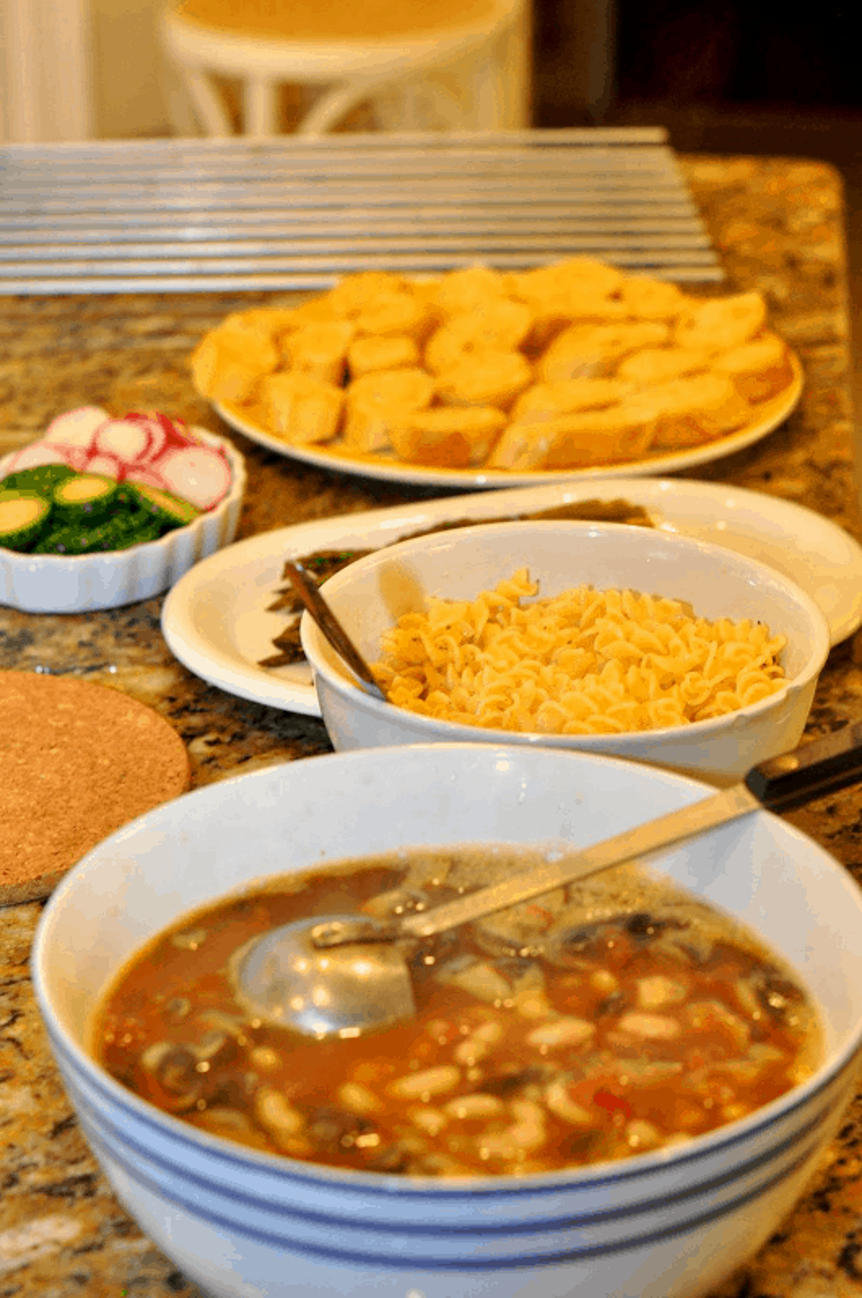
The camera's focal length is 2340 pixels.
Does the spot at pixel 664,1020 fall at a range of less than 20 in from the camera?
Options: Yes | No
No
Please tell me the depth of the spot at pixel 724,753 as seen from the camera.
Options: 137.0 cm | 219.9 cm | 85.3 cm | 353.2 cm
85.3 cm
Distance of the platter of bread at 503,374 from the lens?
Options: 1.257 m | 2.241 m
1.257 m
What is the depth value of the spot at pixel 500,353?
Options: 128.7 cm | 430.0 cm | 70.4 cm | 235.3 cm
128.7 cm
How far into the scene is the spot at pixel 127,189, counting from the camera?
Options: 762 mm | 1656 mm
1656 mm
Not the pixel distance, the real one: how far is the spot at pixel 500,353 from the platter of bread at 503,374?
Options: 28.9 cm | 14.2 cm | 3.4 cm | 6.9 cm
3.4 cm
